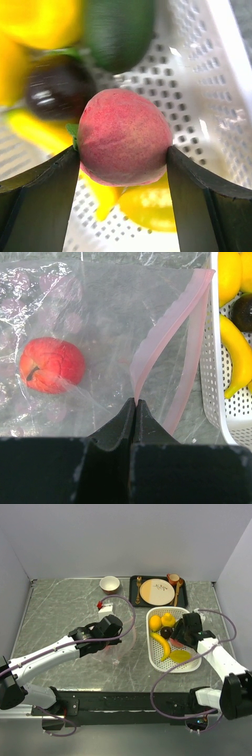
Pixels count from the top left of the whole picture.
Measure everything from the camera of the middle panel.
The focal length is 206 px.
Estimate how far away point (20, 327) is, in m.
0.28
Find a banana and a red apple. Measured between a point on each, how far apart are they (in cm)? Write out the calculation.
Banana: pixel (239, 357), depth: about 35.1 cm
Red apple: pixel (51, 365), depth: about 24.6 cm
Offset across the image: about 27.4 cm
Depth offset = 35.1 - 24.6 = 10.5 cm
Total distance = sqrt(offset across the image^2 + depth offset^2) = sqrt(27.4^2 + 10.5^2) = 29.3 cm
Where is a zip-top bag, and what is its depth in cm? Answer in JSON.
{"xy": [84, 298], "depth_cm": 30.7}
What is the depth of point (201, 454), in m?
0.03
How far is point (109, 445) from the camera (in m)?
0.07
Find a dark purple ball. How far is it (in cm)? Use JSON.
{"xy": [250, 311], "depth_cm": 33.1}
